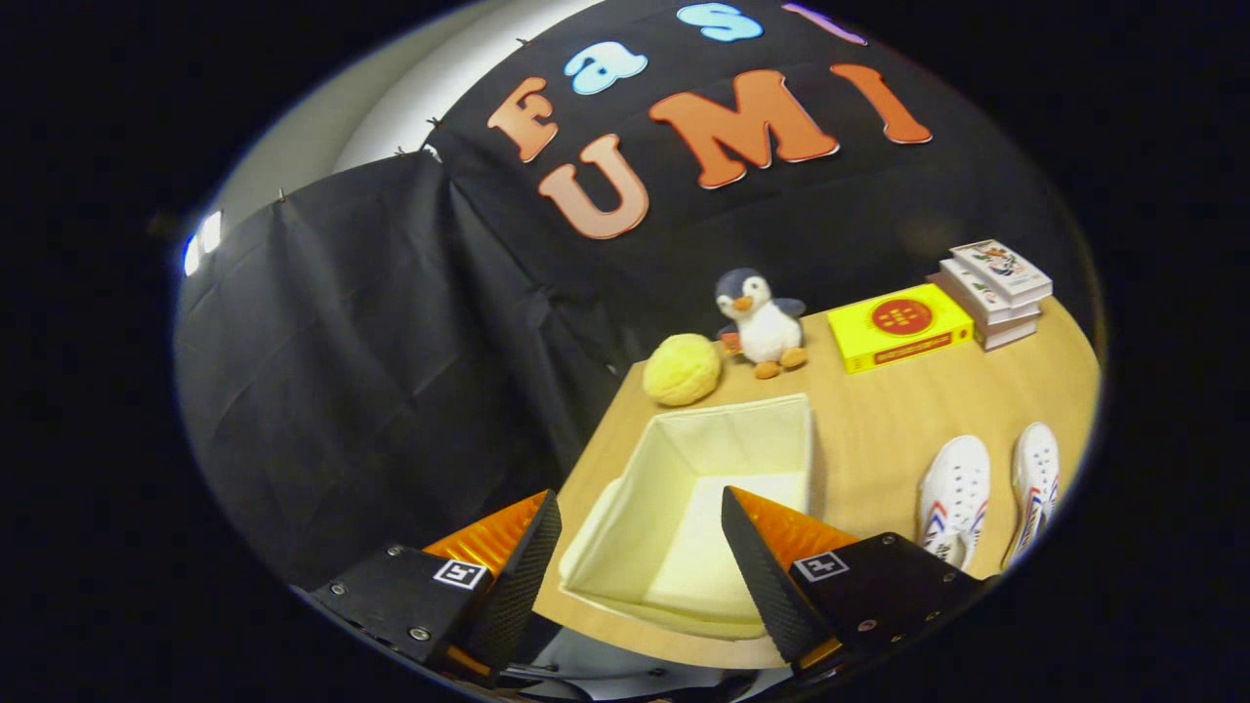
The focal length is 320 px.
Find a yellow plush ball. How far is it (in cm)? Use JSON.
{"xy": [682, 369], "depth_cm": 59.7}
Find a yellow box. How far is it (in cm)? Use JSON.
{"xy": [899, 327], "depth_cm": 41.4}
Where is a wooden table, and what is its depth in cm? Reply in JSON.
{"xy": [879, 419], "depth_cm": 35.6}
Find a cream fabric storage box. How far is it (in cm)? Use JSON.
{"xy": [743, 431], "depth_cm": 34.2}
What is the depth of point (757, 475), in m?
0.389
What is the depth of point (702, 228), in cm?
72.2
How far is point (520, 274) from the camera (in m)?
1.007
